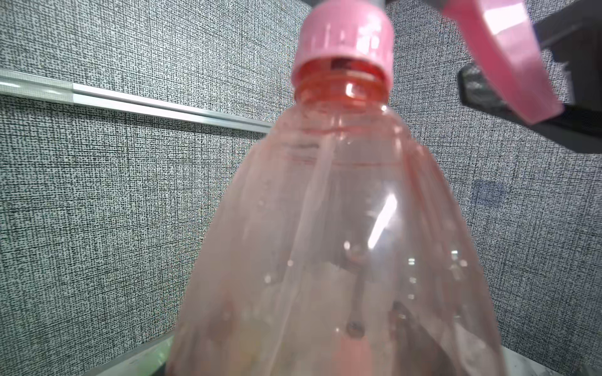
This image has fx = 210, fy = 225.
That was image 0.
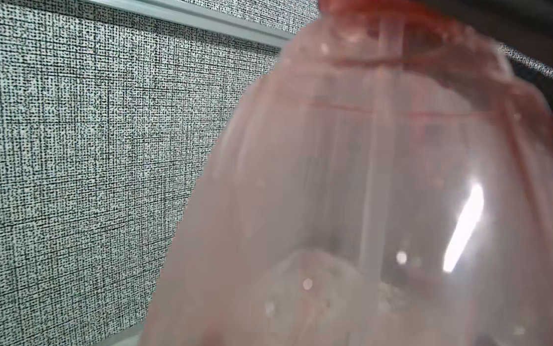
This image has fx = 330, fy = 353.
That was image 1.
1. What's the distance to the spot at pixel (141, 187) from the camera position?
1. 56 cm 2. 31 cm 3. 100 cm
1.
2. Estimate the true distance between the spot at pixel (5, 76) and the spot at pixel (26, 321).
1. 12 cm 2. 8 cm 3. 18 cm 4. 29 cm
4.
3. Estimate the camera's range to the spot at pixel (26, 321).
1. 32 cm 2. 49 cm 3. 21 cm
2.
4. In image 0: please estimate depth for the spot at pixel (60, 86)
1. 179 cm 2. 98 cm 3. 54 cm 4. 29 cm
4.
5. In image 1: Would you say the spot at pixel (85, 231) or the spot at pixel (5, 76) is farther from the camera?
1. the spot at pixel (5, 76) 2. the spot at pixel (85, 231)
2.
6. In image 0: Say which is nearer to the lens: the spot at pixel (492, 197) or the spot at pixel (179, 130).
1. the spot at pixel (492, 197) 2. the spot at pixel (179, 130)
2.
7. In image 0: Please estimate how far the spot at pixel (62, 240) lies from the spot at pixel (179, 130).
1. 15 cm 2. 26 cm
2.
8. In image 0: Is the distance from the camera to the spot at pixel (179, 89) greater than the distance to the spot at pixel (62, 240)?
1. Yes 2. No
1.
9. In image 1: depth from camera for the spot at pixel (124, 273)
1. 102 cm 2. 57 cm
2.
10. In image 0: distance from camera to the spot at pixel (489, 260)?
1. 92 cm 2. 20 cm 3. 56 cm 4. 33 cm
3.
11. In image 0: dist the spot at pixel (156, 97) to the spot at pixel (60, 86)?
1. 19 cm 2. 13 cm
2.
